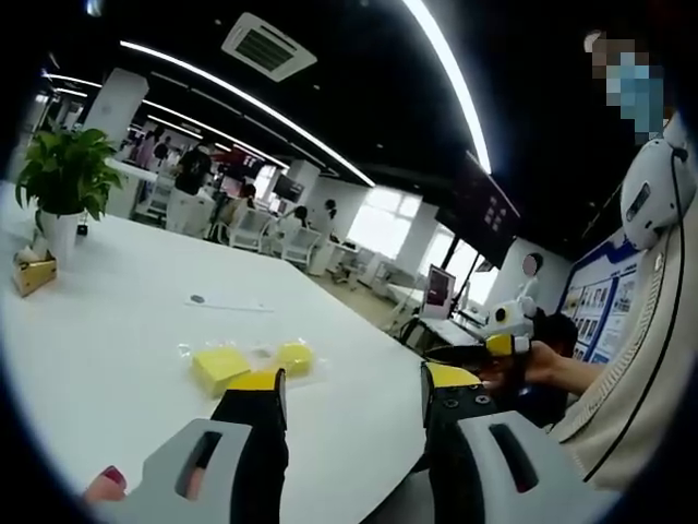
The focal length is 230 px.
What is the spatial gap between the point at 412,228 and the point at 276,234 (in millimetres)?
3338

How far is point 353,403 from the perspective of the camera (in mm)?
423

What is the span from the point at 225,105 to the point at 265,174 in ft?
7.774

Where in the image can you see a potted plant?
(61, 186)

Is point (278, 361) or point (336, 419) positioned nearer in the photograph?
point (336, 419)

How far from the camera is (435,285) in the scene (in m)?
1.039

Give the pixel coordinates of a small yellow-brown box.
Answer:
(33, 276)

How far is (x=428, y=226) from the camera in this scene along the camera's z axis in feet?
17.025

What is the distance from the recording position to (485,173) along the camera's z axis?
2.896 feet

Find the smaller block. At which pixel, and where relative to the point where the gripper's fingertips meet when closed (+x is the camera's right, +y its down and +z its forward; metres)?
(295, 356), offset (-0.119, 0.145, 0.320)

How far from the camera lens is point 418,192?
214.66 inches

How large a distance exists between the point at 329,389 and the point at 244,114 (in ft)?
19.312

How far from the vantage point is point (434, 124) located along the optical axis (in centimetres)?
254.6

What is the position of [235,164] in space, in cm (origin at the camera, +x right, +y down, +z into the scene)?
(-174.5, -145.1, 288.0)

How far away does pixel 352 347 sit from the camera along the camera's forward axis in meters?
0.684

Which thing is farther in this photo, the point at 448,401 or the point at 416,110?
the point at 416,110

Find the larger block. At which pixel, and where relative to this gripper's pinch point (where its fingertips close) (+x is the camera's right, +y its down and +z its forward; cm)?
(220, 367), offset (-21.0, 11.8, 17.6)

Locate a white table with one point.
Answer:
(108,349)

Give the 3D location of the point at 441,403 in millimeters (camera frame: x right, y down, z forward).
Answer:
(32, 51, 69)

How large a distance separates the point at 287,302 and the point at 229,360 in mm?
468

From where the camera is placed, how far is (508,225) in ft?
3.408

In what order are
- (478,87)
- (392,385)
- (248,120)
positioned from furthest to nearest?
(248,120)
(478,87)
(392,385)
